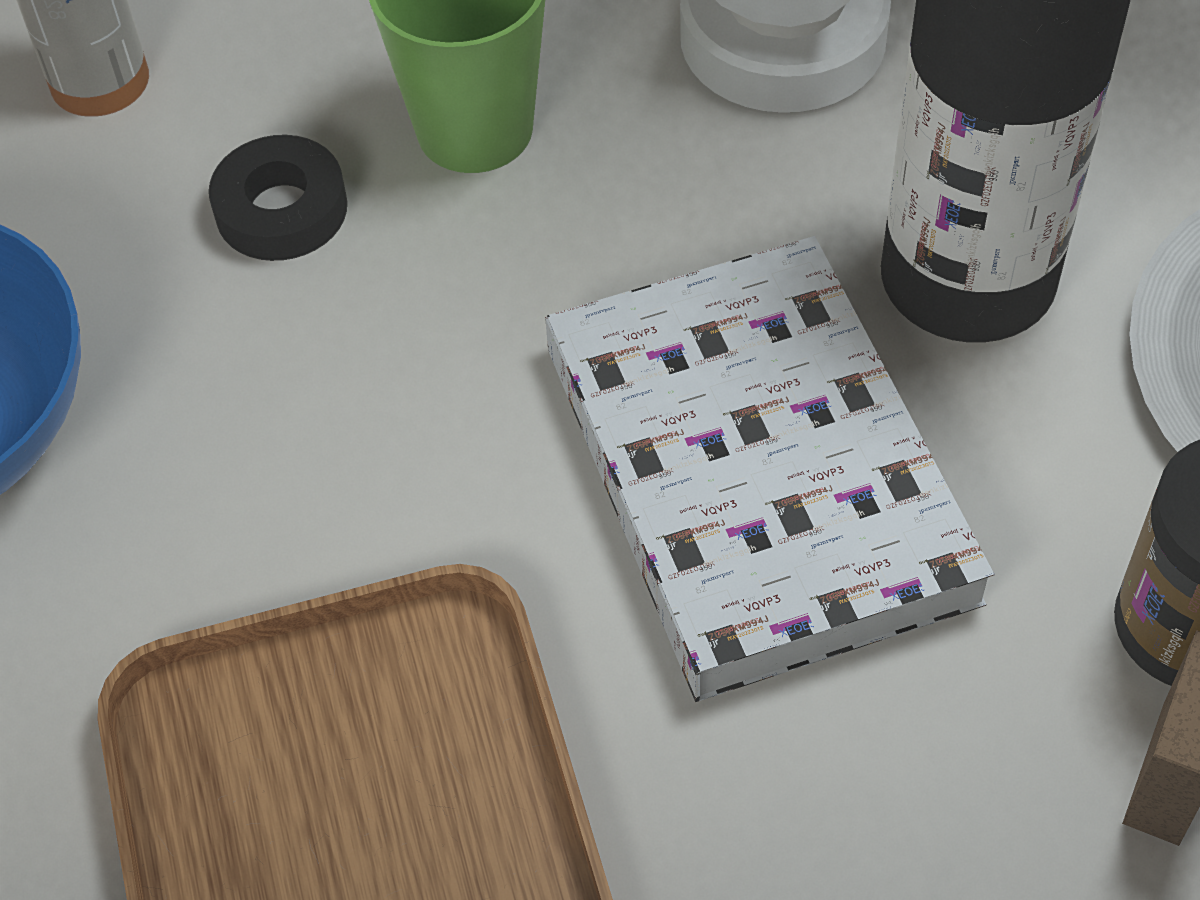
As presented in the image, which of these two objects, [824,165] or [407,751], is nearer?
[407,751]

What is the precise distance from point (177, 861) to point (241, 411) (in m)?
0.231

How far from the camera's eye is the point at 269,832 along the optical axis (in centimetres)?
86.1

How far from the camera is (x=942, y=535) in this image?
90.2 centimetres

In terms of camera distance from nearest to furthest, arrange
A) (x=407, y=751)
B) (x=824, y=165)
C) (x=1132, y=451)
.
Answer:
(x=407, y=751) → (x=1132, y=451) → (x=824, y=165)

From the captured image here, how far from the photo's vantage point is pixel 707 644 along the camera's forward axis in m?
0.875

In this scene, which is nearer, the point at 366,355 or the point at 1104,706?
the point at 1104,706

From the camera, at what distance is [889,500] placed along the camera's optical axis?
91.2 cm

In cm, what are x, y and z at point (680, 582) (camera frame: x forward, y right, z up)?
(89.3, 3.5, -5.8)

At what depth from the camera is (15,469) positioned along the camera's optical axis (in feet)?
2.982

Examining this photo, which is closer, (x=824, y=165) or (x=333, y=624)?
(x=333, y=624)

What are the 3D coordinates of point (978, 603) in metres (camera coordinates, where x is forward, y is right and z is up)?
(0.913, 0.169, -0.069)

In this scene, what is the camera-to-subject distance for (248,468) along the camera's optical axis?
96.6 cm

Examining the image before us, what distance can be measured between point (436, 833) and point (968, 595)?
10.06 inches

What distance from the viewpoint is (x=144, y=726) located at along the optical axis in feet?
2.920

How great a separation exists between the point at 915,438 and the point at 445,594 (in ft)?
0.739

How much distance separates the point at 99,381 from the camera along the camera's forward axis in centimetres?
99.7

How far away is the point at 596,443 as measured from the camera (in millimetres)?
941

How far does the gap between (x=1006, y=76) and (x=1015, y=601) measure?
0.769 ft

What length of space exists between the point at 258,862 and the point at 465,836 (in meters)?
0.087

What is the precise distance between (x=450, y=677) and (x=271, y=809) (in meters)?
0.096

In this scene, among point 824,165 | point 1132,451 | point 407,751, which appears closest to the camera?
point 407,751

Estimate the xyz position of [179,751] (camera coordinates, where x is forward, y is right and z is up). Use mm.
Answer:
(883, -182, -131)
